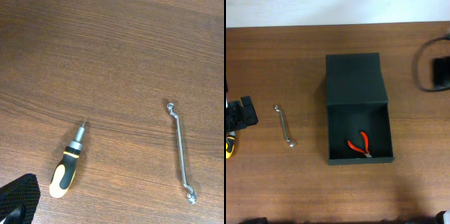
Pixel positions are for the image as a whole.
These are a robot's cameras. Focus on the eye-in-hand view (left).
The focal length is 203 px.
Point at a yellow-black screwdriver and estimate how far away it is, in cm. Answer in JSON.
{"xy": [68, 169], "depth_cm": 29.9}
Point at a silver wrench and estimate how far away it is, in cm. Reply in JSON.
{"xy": [180, 152], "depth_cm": 33.0}
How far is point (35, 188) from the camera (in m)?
0.093
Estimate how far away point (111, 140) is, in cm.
33.8
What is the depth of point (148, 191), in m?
0.324
